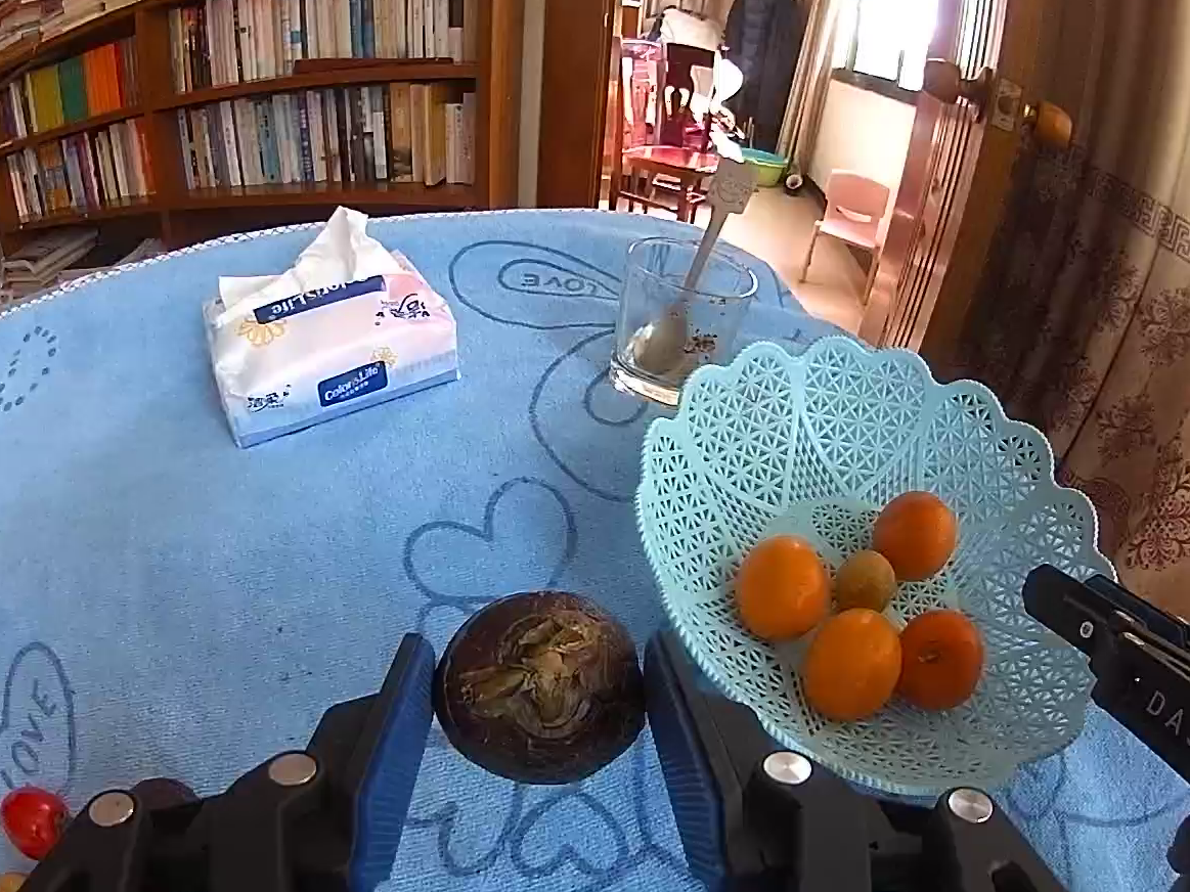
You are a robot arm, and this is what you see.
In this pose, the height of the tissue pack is 5.9 centimeters.
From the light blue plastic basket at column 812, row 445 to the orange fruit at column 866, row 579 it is 8.6 centimeters.
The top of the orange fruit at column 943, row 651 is 4.0 centimeters above the table.
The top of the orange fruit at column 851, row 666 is 3.4 centimeters above the table.
